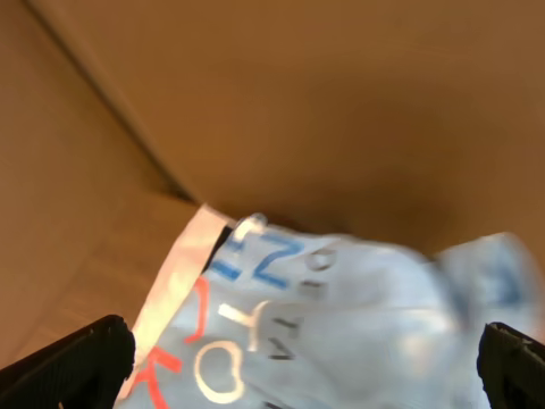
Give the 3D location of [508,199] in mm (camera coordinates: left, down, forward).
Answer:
(-150, -3, 221)

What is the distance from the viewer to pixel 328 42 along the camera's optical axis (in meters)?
0.181

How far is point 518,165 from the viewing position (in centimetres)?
19.4

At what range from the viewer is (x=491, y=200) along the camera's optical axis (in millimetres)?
229

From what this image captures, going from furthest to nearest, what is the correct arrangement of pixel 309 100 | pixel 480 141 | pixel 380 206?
pixel 380 206 → pixel 309 100 → pixel 480 141

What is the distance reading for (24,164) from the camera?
1.196 ft

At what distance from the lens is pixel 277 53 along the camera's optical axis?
203mm

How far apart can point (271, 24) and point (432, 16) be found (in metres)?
0.078

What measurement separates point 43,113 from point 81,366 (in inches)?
14.06

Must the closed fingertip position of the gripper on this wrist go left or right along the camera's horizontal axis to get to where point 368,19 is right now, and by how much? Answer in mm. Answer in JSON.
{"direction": "right", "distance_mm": 35}

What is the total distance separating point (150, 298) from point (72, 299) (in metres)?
0.144

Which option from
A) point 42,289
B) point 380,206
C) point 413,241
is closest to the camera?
point 380,206

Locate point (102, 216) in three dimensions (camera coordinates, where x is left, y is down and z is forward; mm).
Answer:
(206, 15, 471)

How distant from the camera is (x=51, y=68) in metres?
0.359

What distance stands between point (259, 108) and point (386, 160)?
0.093m

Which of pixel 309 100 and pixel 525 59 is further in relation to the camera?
pixel 309 100

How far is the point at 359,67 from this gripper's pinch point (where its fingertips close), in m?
0.144

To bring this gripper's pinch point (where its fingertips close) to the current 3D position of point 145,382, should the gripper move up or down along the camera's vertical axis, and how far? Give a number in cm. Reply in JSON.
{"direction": "down", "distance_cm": 10.1}

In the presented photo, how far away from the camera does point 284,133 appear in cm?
26.6

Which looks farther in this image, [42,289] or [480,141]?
[42,289]

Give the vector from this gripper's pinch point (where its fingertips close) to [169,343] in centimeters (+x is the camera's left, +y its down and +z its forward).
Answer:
(8.8, 7.6, 20.4)

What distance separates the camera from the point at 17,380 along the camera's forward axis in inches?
2.55

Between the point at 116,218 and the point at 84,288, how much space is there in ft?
0.301

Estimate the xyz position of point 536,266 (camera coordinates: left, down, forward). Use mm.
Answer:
(-207, 48, 269)

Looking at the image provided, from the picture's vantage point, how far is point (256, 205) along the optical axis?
1.319 feet

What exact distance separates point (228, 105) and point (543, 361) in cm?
23.8

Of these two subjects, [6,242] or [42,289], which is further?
[42,289]
